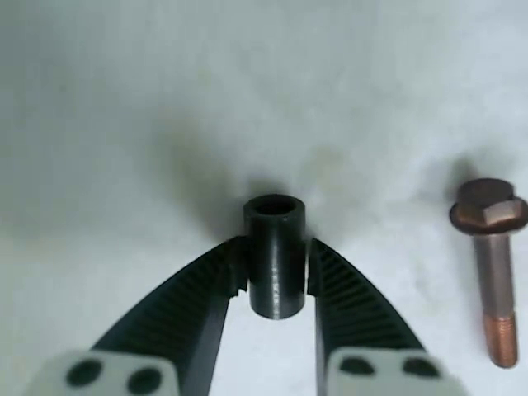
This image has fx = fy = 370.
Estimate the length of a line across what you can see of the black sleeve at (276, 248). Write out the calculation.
Physical size: about 4.6 cm
Edge pixels: (273, 194), (280, 318)
Apparent size = sqrt((280 - 273)^2 + (318 - 194)^2) = 124 px
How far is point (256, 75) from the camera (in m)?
0.115
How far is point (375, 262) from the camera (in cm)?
14.3
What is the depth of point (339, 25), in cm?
10.8
